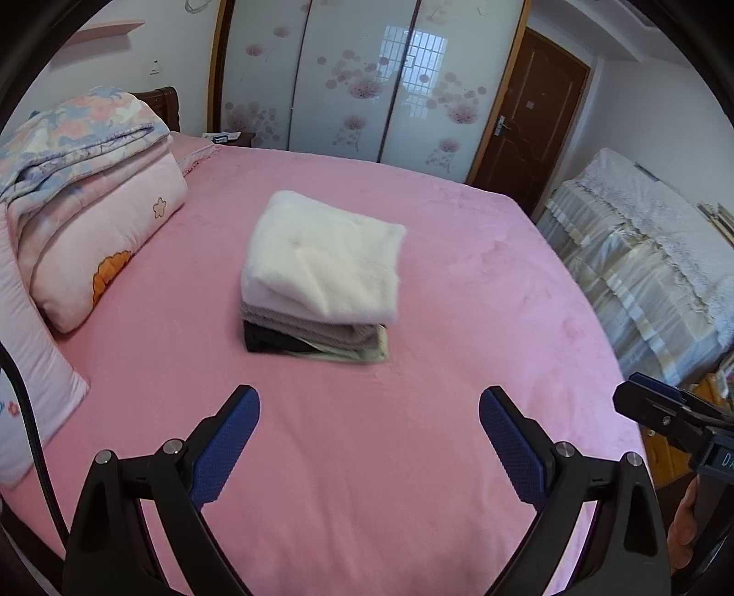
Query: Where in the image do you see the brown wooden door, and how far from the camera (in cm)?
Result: (x=532, y=119), 211.9 centimeters
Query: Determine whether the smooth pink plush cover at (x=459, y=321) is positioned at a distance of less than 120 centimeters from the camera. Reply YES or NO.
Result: YES
